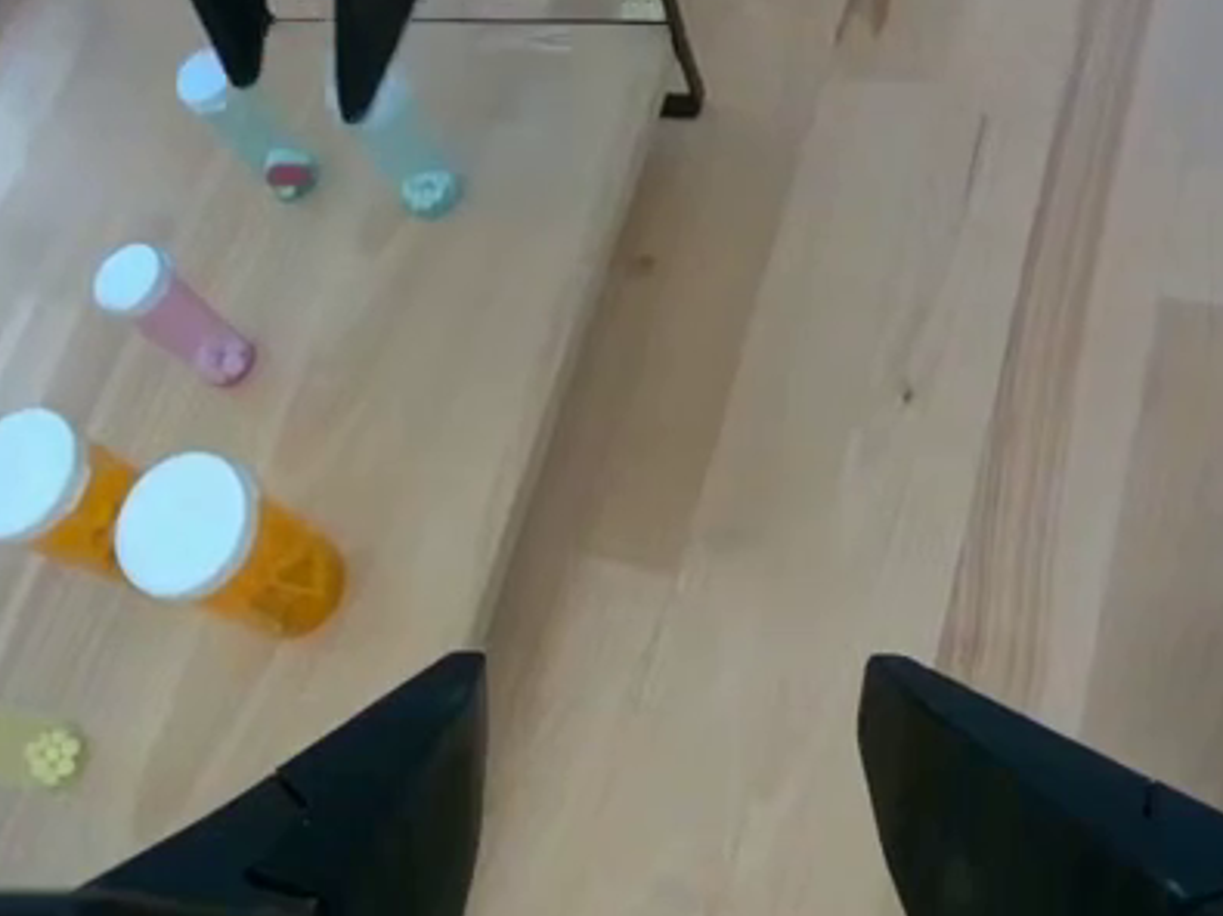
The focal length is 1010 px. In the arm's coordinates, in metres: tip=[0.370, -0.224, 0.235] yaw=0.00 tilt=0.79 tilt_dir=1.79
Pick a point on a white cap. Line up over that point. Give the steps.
White cap: at (184, 536)
Going straight down, the gripper lands at: (776, 892)
Offset right in the image ≈ -0.159 m
Offset up in the image ≈ 0.094 m
Image right, in the arm's axes = (cos(yaw), sin(yaw)) = (cos(0.00), sin(0.00)) = (1.000, 0.000)
Image up, in the arm's axes = (-sin(yaw), cos(yaw)) = (0.000, 1.000)
Move = offset right × image right + offset up × image up = -0.159 × (1.000, 0.000) + 0.094 × (0.000, 1.000) = (-0.159, 0.094) m
Goal = tip + move = (0.370, -0.224) + (-0.159, 0.094) = (0.211, -0.130) m
Distance to move = √((-0.159)² + 0.094²) = 0.185 m
Lined up before moving (within 0.02 m)? 0.185 ≥ 0.02, so no
